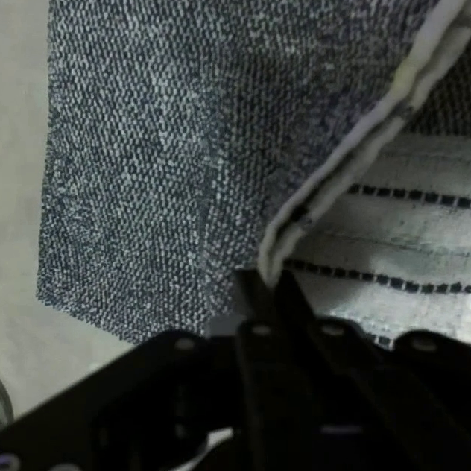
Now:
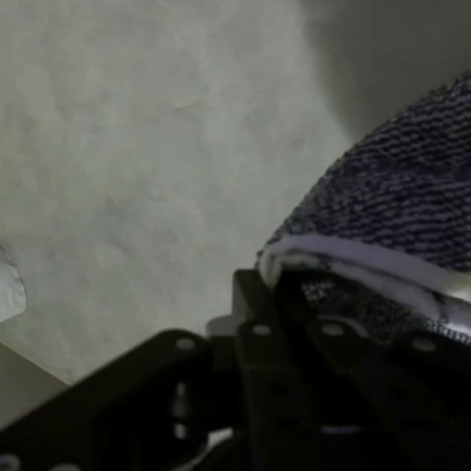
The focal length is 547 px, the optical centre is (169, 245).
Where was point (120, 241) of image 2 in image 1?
out of view
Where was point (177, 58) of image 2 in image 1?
out of view
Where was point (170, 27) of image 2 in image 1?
out of view
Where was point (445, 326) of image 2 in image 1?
moved
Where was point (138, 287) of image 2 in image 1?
out of view
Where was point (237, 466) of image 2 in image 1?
on the gripper
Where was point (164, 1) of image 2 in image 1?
out of view
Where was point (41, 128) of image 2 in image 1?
out of view
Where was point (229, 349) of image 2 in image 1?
on the gripper
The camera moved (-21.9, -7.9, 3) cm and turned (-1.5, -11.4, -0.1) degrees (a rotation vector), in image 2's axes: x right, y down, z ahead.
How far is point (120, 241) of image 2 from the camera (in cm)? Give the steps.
Match in image 1: out of view, so can't triangulate
Depth by eye ≈ 50.9 cm
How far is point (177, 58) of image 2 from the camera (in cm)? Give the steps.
Match in image 1: out of view, so can't triangulate
Depth by eye ≈ 40.8 cm
